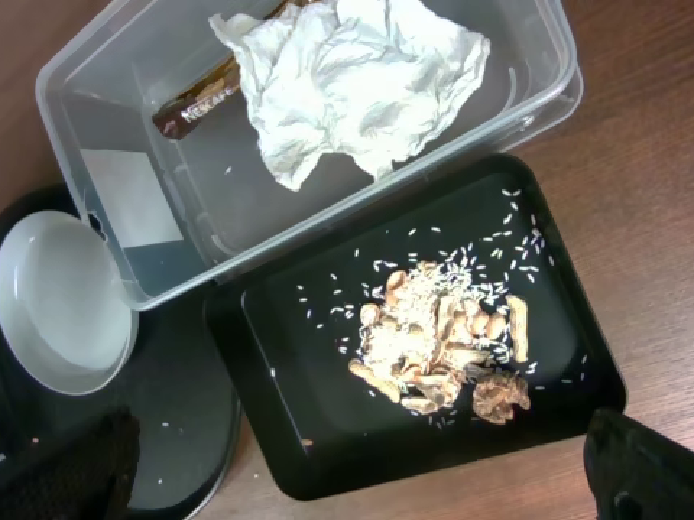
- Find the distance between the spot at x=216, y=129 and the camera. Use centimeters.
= 40.0
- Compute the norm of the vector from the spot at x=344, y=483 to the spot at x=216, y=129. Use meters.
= 0.313
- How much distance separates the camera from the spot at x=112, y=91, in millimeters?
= 377
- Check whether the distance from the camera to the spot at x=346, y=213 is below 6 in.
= no
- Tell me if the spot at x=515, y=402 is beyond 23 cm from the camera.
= yes
